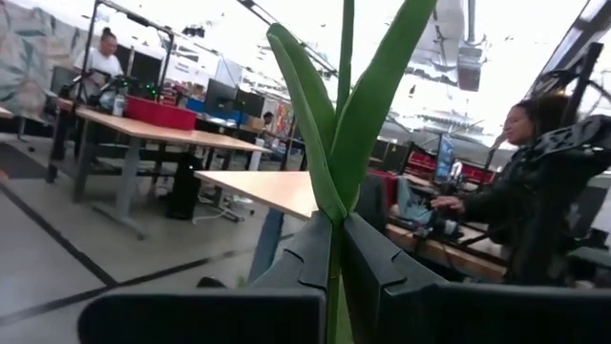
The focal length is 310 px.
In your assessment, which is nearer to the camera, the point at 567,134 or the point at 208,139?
the point at 567,134

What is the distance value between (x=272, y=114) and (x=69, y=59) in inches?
106.92

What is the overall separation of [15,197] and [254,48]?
350.0 centimetres

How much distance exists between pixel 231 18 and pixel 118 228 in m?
3.40

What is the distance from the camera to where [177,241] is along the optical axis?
8.776ft

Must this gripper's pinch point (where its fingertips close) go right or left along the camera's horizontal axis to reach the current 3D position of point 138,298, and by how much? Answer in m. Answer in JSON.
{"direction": "left", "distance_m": 0.029}

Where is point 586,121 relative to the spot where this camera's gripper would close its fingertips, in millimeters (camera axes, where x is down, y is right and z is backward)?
(-89, 364, -300)

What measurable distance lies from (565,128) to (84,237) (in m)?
2.84

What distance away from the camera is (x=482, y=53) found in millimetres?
3637

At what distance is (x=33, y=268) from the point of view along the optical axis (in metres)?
1.84

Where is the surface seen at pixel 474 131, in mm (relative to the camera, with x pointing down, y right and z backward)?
(-576, 2239, -4113)

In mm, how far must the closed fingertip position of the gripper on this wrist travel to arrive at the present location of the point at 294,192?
1646

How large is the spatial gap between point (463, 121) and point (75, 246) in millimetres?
4442

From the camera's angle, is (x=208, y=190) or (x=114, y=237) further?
(x=208, y=190)

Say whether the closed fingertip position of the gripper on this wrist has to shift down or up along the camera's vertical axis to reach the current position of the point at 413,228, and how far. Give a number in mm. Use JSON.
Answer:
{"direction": "down", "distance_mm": 260}

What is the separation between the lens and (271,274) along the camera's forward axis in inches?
2.48

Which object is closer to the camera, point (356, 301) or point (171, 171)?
point (356, 301)

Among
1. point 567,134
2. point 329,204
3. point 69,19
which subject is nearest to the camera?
point 329,204

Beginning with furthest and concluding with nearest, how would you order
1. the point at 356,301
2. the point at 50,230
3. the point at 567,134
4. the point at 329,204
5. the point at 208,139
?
the point at 208,139 → the point at 50,230 → the point at 567,134 → the point at 329,204 → the point at 356,301

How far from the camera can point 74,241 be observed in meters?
2.24

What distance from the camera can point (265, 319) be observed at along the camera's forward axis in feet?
0.11

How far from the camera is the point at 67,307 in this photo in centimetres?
161.6

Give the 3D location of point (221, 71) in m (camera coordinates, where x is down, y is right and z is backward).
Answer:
(-1.540, -1.278, -4.602)

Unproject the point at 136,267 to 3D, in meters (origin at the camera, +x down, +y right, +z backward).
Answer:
(0.643, -1.185, -2.132)

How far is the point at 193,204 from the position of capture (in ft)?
10.30

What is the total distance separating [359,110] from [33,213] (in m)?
3.27

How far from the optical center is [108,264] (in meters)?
2.08
